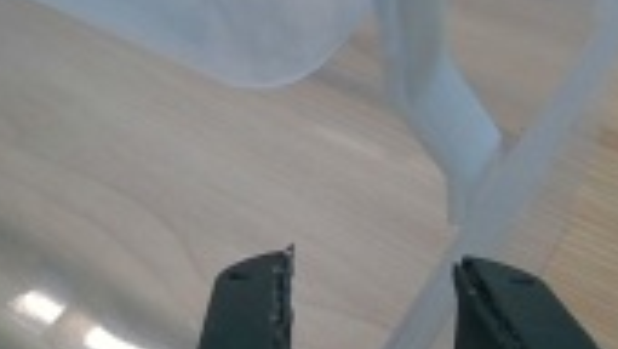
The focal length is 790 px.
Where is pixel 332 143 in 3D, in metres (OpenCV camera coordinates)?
(0.008, -0.009, 0.257)

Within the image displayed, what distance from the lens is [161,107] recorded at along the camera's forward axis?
27.4cm

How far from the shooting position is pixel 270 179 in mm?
250

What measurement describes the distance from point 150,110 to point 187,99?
1.3 cm

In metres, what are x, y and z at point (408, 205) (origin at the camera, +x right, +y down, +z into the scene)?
(0.030, 0.010, 0.238)

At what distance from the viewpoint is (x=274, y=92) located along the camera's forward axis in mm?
273

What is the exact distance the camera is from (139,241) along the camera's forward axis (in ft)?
0.781

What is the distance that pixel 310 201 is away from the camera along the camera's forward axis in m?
0.243

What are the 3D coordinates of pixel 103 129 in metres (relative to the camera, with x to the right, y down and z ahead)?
(-0.069, -0.015, 0.270)

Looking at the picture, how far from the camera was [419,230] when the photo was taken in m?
0.232

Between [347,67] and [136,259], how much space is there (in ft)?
0.328

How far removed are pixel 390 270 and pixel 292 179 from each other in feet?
0.149

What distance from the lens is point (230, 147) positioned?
0.851ft

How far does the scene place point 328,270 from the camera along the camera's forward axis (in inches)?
8.90

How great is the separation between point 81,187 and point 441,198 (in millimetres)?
114

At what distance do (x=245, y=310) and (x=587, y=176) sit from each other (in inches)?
6.89

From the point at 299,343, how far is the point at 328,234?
37 mm

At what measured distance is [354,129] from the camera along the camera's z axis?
0.260 metres
